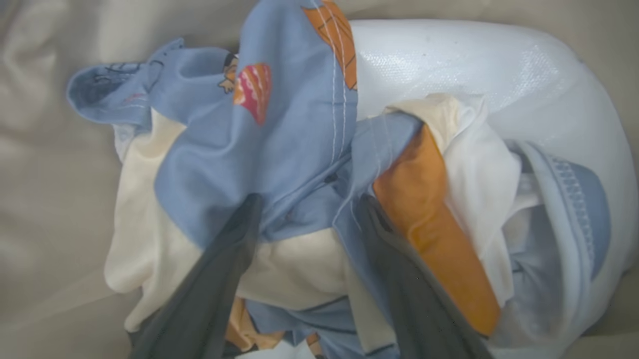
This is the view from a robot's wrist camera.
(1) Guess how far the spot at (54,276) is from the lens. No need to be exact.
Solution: 14 centimetres
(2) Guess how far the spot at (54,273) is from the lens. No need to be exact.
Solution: 14 centimetres
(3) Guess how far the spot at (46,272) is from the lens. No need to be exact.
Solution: 14 centimetres
